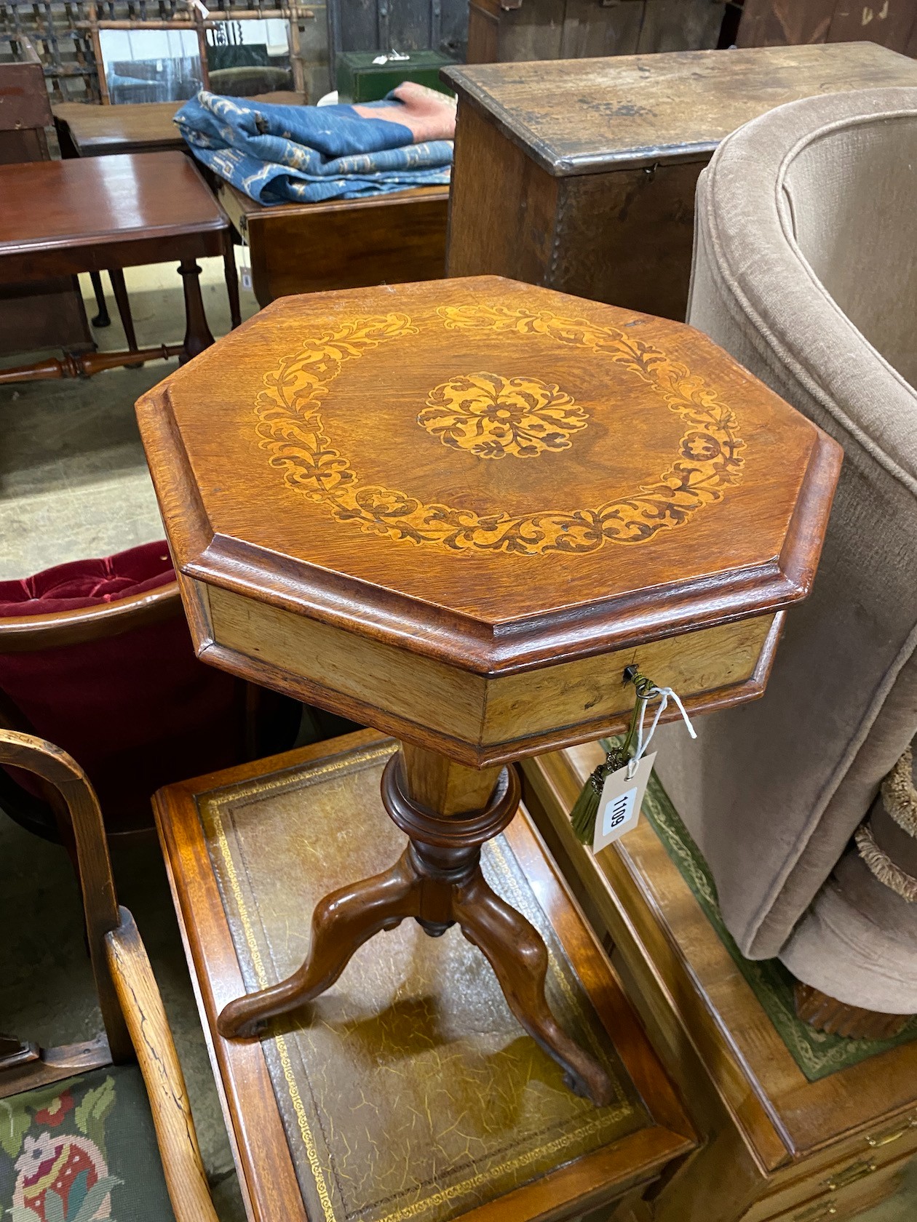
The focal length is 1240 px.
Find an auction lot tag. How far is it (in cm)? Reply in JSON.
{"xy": [621, 801], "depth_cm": 74.4}
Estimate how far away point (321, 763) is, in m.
1.201
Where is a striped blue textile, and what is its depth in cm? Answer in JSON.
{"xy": [309, 148], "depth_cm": 194.4}
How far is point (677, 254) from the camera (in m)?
1.262
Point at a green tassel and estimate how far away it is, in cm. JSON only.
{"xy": [609, 764], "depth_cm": 71.8}
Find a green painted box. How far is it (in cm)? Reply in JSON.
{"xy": [386, 73], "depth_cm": 286.7}
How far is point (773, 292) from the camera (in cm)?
82.2
